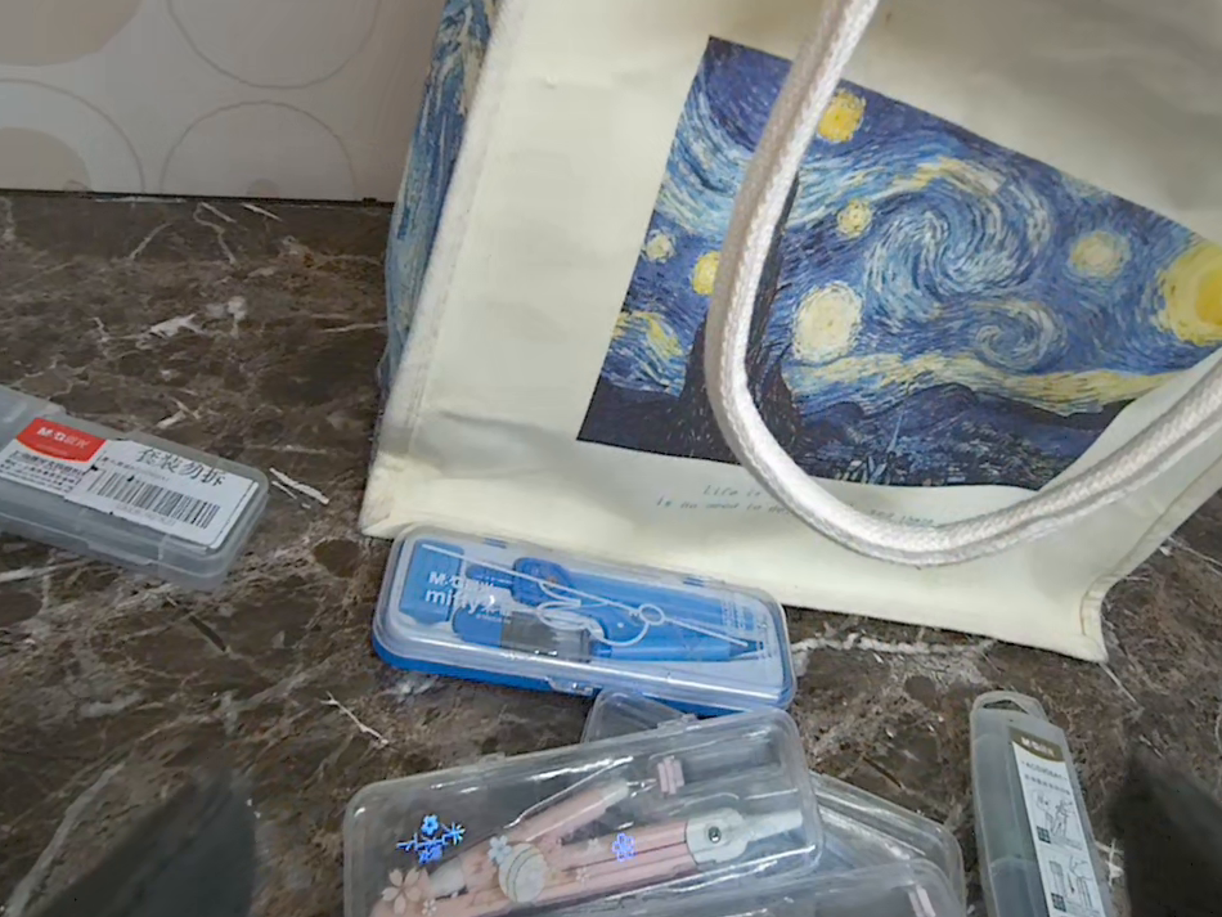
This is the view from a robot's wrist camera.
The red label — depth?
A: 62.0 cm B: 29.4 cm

B

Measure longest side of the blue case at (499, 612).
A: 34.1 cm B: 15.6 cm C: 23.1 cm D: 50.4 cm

B

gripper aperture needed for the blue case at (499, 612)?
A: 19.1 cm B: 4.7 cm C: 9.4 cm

B

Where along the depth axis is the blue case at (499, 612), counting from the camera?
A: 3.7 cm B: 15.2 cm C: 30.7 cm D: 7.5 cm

C

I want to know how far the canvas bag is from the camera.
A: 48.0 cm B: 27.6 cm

B

